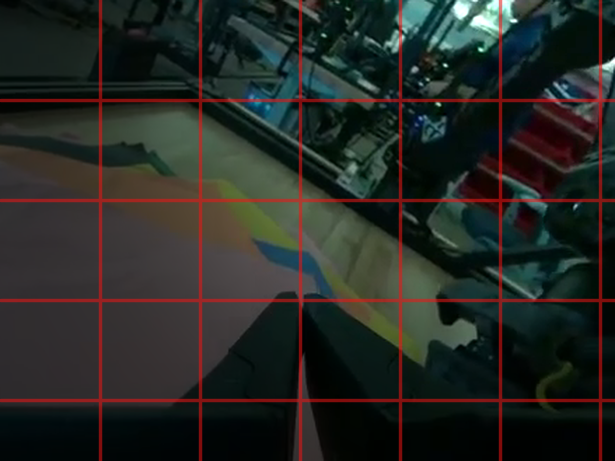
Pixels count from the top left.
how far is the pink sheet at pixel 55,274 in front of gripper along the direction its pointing 173 millimetres
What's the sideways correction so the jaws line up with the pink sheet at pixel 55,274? 141 millimetres to the left
